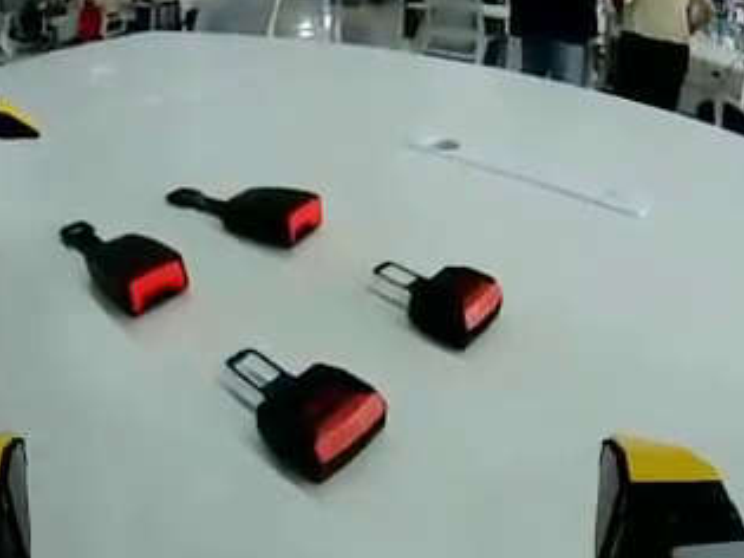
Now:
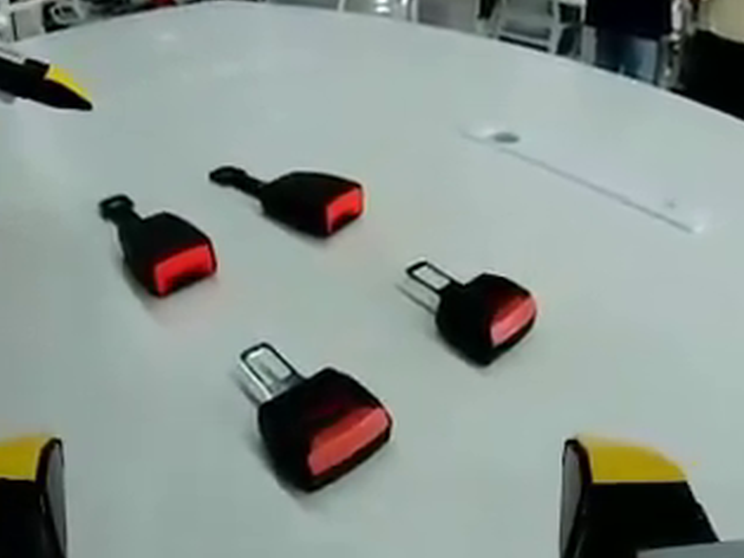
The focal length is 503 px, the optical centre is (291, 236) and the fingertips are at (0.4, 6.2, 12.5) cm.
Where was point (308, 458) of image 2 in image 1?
[315, 447]
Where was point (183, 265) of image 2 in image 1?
[156, 283]
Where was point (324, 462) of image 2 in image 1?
[331, 450]
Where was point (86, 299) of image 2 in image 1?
[58, 322]
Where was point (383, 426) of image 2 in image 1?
[379, 413]
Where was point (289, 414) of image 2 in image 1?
[287, 412]
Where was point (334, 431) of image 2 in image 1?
[335, 421]
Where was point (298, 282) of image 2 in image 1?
[268, 291]
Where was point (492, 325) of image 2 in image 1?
[464, 311]
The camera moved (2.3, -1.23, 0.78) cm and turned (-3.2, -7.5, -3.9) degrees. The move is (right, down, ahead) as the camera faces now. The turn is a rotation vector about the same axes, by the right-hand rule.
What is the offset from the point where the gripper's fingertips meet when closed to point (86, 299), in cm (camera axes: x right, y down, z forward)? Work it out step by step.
Same point in image 1: (58, 322)
Lens distortion: too large to triangulate
Estimated depth ≈ 32.2 cm
Right of the camera ≈ -14.0 cm
Down from the camera ≈ 4.3 cm
From the fingertips = (right, down, depth) − fingertips = (-14.0, 4.3, 32.2) − (0.4, 6.2, 12.5) = (-14.4, -1.9, 19.7) cm
Would the fingertips close on that exact spot? no
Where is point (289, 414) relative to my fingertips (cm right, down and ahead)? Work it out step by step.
Same point in image 1: (287, 412)
Lens distortion: small
Corrected for the turn = (287, 412) rotated by (3.2, 7.5, 3.9) degrees = (342, 384)
Parallax in x = 342 − 289 = 53 px
Pixels from centre = 342 − 291 = 51 px
Depth = (focal length × move right − pixels from centre × move ahead) ÷ parallax = (503 × 2.3 − 51 × 0.78) ÷ 53 = (1156.9 − 39.78) ÷ 53 = 1117.12 ÷ 53 = 21.1 cm
Right of the camera ≈ -0.1 cm
Down from the camera ≈ 7.8 cm
From the fingertips = (right, down, depth) − fingertips = (-0.1, 7.8, 21.1) − (0.4, 6.2, 12.5) = (-0.5, 1.6, 8.6) cm
Would the fingertips close on that exact spot? no
